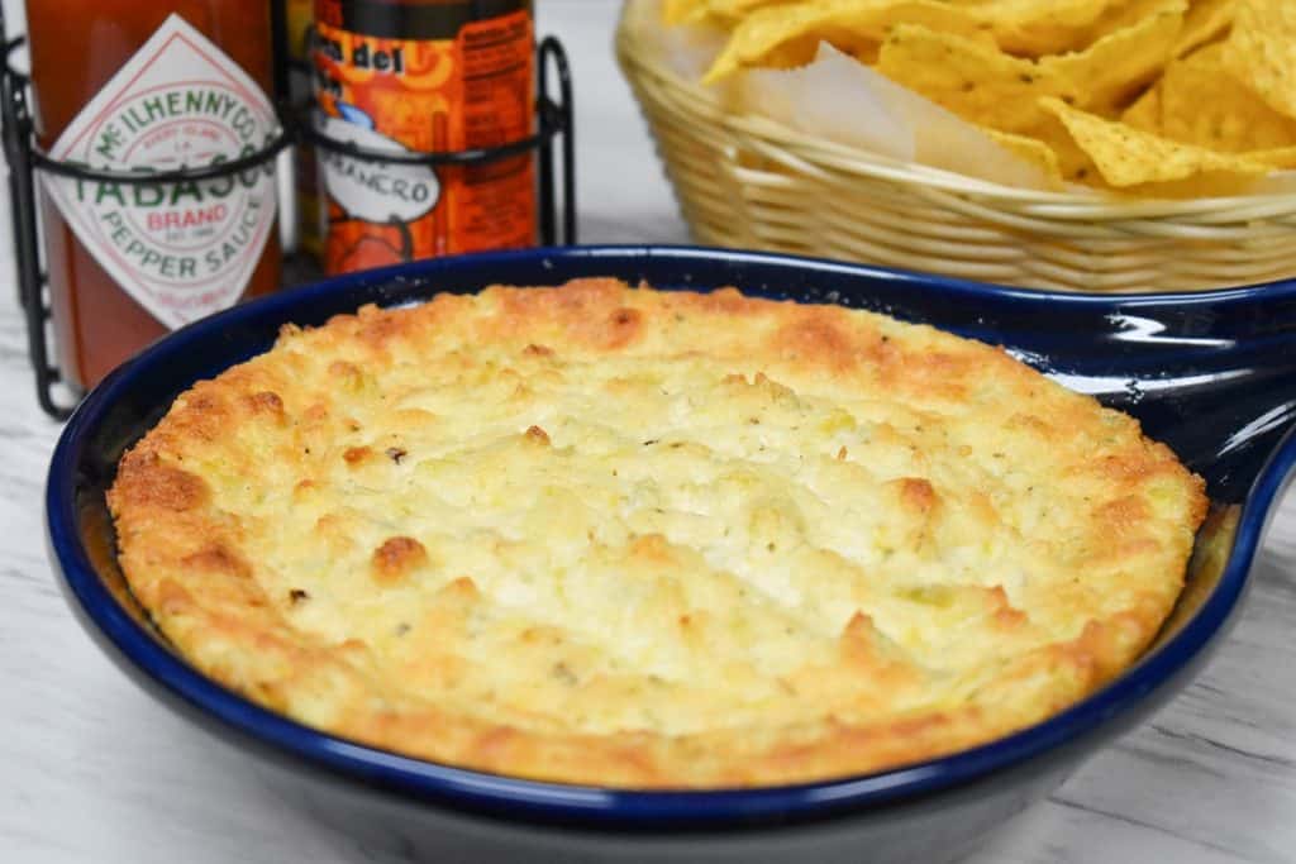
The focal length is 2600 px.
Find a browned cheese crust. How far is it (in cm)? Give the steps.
Location: (653, 535)
Endpoints: (117, 520), (1182, 550)
Size in pixels = sqrt((1182 - 117)^2 + (550 - 520)^2) = 1065 px
Real size: about 17.4 cm
Depth = focal length * real size / size in pixels = 2600 * 17.4 / 1065 = 42.5 cm
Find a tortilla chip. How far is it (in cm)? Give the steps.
Location: (1148, 152)
Endpoints: (1039, 105), (1264, 172)
Size in pixels = sqrt((1264 - 1039)^2 + (172 - 105)^2) = 235 px
Real size: about 4.7 cm
Depth = focal length * real size / size in pixels = 2600 * 4.7 / 235 = 52.0 cm
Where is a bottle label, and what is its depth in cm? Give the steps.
Location: (171, 133)
Endpoints: (174, 14), (174, 325)
Size in pixels = 325 - 14 = 311 px
Real size: about 6.7 cm
Depth = focal length * real size / size in pixels = 2600 * 6.7 / 311 = 56.0 cm
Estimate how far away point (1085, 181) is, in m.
0.56
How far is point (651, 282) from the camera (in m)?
0.51
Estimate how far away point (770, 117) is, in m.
0.57
